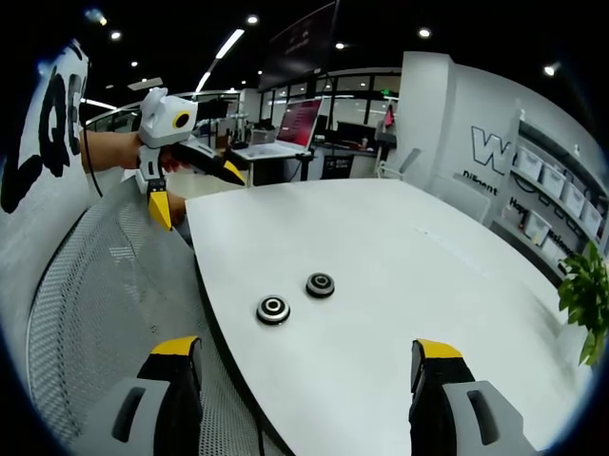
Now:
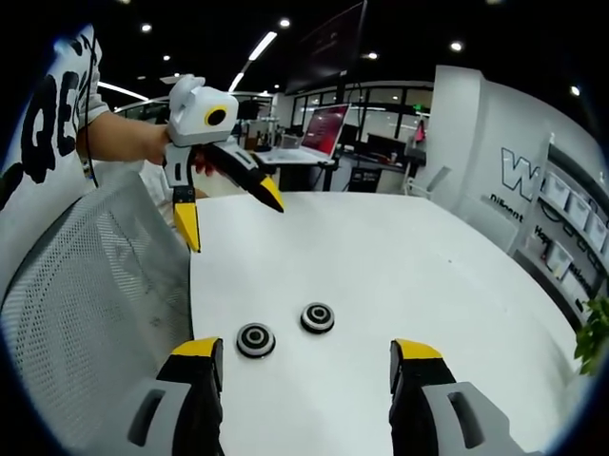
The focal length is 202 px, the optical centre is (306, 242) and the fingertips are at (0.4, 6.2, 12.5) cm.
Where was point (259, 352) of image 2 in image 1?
[278, 318]
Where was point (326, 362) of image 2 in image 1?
[334, 321]
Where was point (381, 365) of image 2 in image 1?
[384, 329]
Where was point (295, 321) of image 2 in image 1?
[302, 290]
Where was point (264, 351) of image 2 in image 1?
[281, 317]
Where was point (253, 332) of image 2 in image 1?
[271, 302]
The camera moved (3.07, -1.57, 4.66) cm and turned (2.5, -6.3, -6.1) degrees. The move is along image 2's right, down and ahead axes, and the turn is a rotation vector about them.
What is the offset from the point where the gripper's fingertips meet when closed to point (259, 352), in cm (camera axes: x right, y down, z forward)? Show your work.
Match in image 1: (278, 318)
Lens distortion: too large to triangulate
Estimated depth ~ 18.8 cm
Right of the camera ~ -4.9 cm
Down from the camera ~ 11.7 cm
From the fingertips = (right, down, depth) - fingertips = (-4.9, 11.7, 18.8) - (0.4, 6.2, 12.5) = (-5.3, 5.5, 6.3) cm
Would the fingertips close on that exact spot? no
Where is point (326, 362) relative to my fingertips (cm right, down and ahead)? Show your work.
Match in image 1: (334, 321)
Lens distortion: too large to triangulate
Estimated depth ~ 20.4 cm
Right of the camera ~ 2.4 cm
Down from the camera ~ 13.9 cm
From the fingertips = (right, down, depth) - fingertips = (2.4, 13.9, 20.4) - (0.4, 6.2, 12.5) = (2.0, 7.7, 7.9) cm
Would the fingertips close on that exact spot? no
